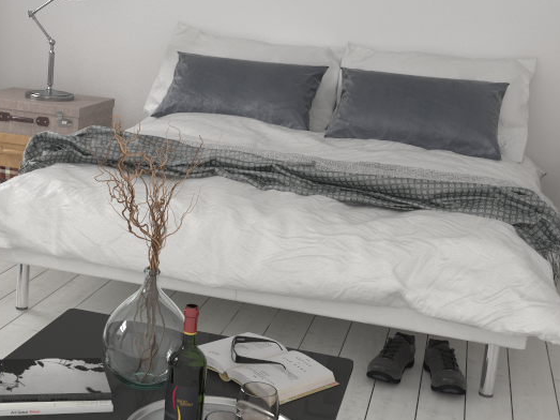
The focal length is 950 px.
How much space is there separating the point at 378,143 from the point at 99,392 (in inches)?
108

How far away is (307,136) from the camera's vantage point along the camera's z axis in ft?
14.9

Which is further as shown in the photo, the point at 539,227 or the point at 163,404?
the point at 539,227

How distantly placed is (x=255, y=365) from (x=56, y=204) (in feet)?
4.12

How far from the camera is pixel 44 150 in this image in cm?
366

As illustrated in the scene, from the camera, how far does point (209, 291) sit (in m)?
3.25

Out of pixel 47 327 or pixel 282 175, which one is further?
pixel 282 175

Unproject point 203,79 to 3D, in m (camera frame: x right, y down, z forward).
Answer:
(-0.39, -0.67, 4.82)

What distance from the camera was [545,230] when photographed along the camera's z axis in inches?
131

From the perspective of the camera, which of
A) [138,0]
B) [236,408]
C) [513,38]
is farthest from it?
[138,0]

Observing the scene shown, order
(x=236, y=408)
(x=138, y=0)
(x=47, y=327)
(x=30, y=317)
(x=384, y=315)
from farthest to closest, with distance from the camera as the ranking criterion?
(x=138, y=0) > (x=30, y=317) > (x=384, y=315) > (x=47, y=327) > (x=236, y=408)

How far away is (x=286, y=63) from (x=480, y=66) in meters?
0.97

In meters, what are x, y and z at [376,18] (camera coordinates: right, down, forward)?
(0.52, -1.04, 5.18)

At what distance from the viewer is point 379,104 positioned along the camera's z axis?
4.64 metres

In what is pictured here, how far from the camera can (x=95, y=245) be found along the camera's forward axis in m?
3.20

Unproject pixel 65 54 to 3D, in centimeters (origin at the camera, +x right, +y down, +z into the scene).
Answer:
(-128, -94, 558)

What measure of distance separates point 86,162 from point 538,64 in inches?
102

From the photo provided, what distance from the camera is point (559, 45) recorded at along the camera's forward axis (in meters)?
5.04

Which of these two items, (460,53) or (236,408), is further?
(460,53)

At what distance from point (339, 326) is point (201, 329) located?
0.55 m

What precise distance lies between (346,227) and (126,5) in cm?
283

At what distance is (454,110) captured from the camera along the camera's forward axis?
15.1 feet

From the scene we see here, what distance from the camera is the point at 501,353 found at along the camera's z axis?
363 centimetres
